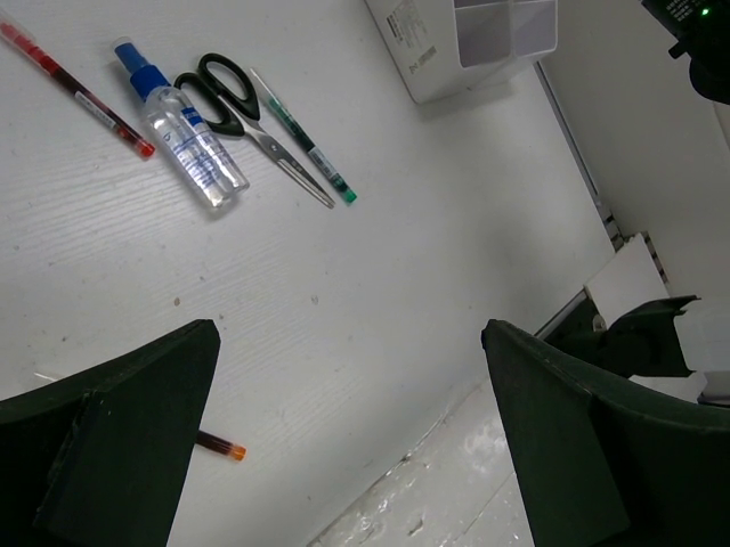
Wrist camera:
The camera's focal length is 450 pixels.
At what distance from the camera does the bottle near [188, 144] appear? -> Somewhere near 31.7 cm.
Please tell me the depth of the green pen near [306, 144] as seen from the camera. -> The green pen near [306, 144] sits about 39.0 cm away.
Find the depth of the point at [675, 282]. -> Depth: 69.0 cm.
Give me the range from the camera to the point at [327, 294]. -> It's roughly 38.1 cm from the lens.
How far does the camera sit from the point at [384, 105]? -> It's about 45.5 cm away.
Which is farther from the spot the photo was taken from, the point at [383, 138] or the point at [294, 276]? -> That would be the point at [383, 138].
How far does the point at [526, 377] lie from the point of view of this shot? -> Close to 11.4 cm.
